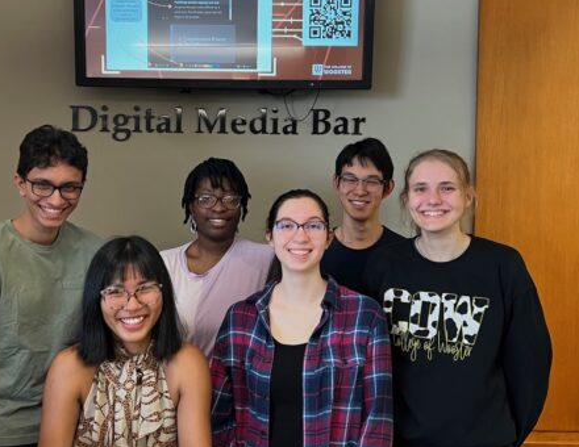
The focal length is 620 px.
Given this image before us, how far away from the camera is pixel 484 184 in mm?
2535

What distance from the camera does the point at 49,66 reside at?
8.62 ft

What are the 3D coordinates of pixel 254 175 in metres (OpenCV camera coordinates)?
(-0.15, -0.20, 2.65)

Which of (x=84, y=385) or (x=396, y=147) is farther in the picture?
(x=396, y=147)

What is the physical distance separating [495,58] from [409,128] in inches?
16.8

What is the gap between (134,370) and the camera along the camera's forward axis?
1.49 meters

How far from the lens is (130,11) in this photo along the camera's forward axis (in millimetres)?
2483

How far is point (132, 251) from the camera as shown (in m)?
1.50

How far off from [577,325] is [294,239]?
4.97 ft

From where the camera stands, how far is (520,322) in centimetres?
167

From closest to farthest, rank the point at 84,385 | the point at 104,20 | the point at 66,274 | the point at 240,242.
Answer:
1. the point at 84,385
2. the point at 66,274
3. the point at 240,242
4. the point at 104,20

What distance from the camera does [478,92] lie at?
2.55 meters

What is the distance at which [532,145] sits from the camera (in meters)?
2.51

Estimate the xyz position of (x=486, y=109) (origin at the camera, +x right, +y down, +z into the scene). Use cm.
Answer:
(79, -46, 252)

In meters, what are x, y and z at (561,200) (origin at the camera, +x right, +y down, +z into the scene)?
(1.09, -0.09, 2.50)

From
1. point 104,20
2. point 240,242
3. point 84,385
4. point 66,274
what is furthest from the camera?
point 104,20

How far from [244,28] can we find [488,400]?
166 centimetres

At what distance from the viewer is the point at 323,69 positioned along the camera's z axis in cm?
251

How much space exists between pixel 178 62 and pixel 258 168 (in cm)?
54

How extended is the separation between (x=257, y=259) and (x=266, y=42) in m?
0.96

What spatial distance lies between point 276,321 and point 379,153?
0.78 metres

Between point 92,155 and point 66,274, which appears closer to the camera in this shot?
point 66,274

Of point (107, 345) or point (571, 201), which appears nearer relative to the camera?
point (107, 345)
